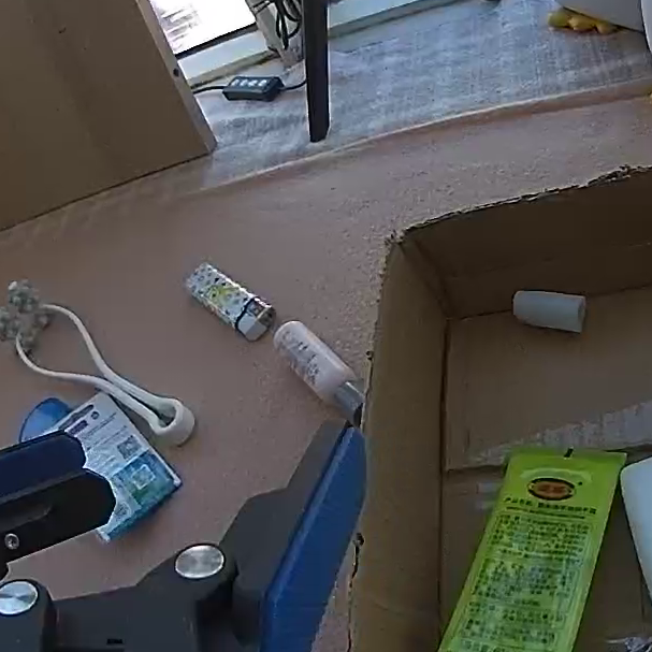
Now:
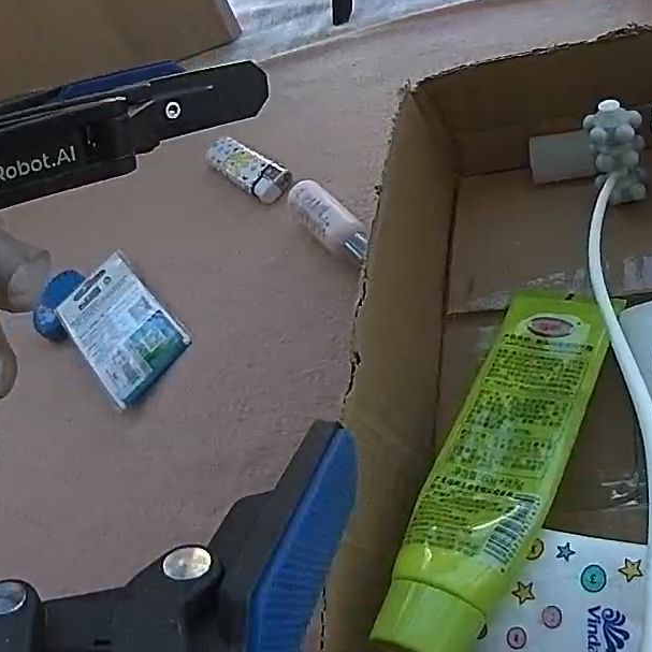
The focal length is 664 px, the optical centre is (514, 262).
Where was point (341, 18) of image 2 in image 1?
[318, 135]
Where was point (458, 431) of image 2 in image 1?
[465, 603]
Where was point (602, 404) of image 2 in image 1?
[608, 571]
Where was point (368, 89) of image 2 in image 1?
[351, 216]
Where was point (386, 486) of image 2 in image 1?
out of view
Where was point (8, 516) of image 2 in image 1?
hidden
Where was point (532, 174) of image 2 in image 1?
[524, 319]
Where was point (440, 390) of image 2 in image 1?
[442, 548]
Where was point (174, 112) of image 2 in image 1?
moved
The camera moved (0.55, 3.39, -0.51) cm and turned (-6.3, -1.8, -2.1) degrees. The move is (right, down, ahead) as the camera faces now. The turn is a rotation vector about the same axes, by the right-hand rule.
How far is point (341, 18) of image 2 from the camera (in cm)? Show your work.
In image 1: (318, 135)
Lens distortion: too large to triangulate
Depth ≈ 46.6 cm
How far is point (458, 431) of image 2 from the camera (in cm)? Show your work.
In image 1: (465, 603)
Lens distortion: too large to triangulate
Depth ≈ 21.8 cm
